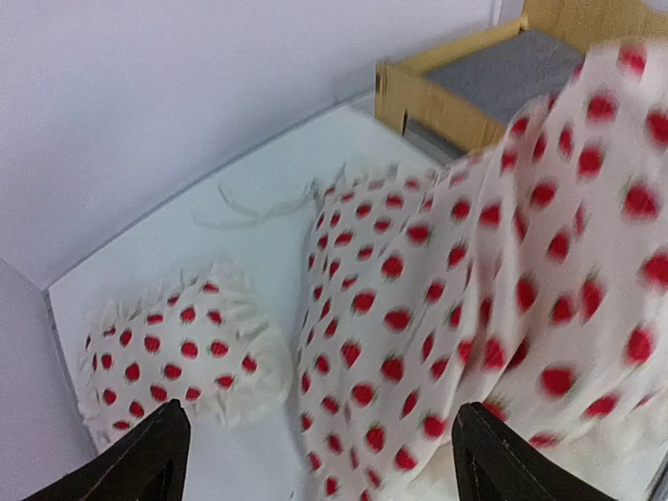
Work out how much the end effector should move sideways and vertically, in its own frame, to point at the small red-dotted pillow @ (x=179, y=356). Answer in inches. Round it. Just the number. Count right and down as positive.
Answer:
(-5, 5)
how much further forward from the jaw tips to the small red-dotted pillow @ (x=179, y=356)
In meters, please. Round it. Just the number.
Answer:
0.17
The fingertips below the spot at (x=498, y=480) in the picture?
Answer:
no
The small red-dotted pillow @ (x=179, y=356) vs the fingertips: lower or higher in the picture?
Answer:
higher
